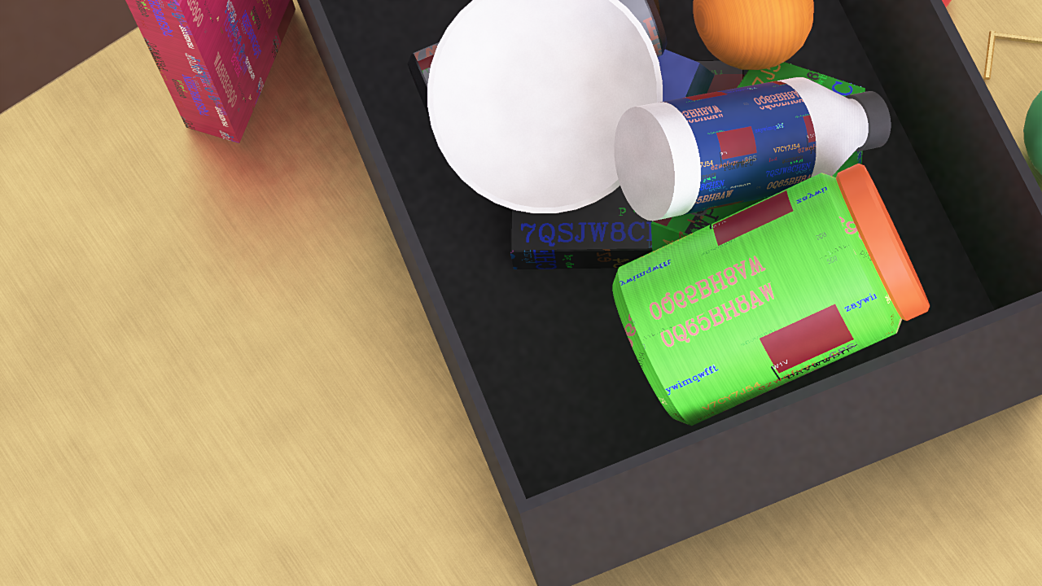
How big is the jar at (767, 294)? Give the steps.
Real span ≈ 13.8 cm
Endpoints: (637, 356), (898, 234)
Apparent span = √((898 − 637)² + (356 − 234)²) = 288 px
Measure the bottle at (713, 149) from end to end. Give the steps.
Real span ≈ 14.8 cm
Endpoints: (616, 169), (889, 114)
Apparent span = √((889 − 616)² + (169 − 114)²) = 278 px
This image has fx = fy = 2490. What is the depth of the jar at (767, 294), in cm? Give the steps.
Depth = focal length × real span / apparent span = 2490 × 13.8 / 288 = 119.3 cm
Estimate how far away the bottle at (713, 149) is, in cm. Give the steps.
Depth = focal length × real span / apparent span = 2490 × 14.8 / 278 = 132.6 cm
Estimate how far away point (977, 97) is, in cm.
126.2
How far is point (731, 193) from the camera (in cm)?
124.8
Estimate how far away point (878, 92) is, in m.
1.44
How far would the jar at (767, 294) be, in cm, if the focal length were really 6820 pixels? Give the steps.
Depth = focal length × real span / apparent span = 6820 × 13.8 / 288 = 326.8 cm
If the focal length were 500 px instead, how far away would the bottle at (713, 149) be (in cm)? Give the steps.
Depth = focal length × real span / apparent span = 500 × 14.8 / 278 = 26.6 cm
